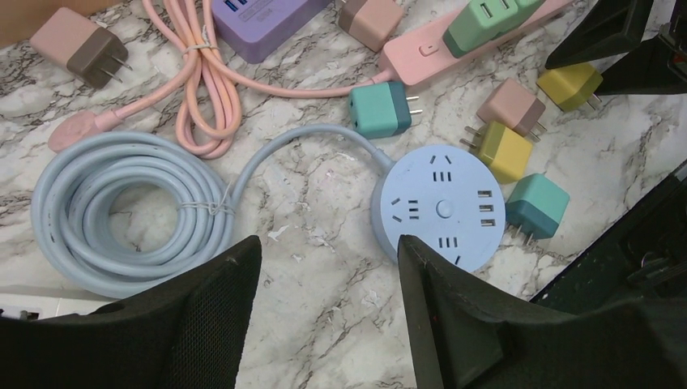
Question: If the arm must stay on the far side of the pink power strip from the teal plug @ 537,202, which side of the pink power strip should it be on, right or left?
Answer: Left.

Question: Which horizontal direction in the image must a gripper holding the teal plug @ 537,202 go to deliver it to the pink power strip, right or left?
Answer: Left.

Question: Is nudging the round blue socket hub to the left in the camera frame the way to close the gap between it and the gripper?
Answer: Yes.

